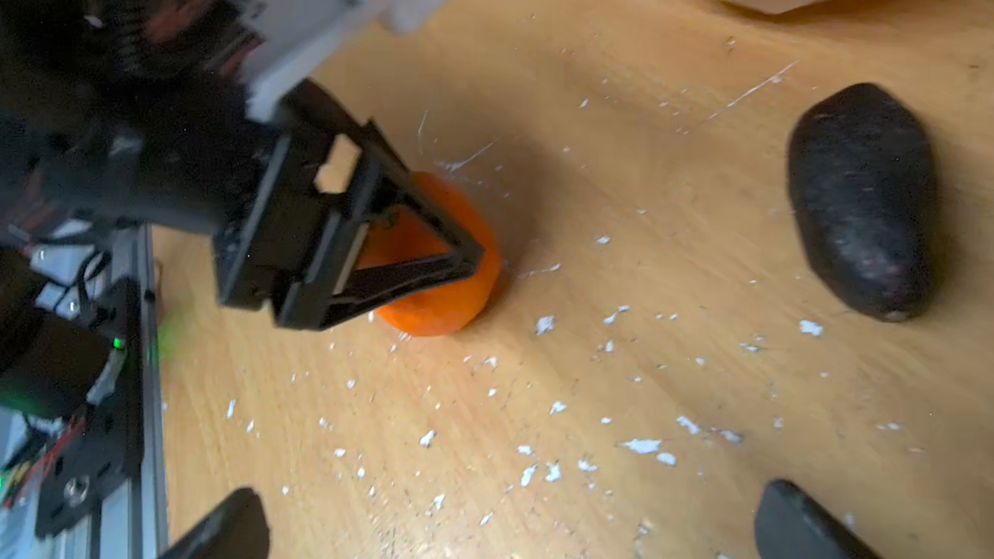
Weighing the dark avocado against the orange for camera distance, the nearer is the dark avocado.
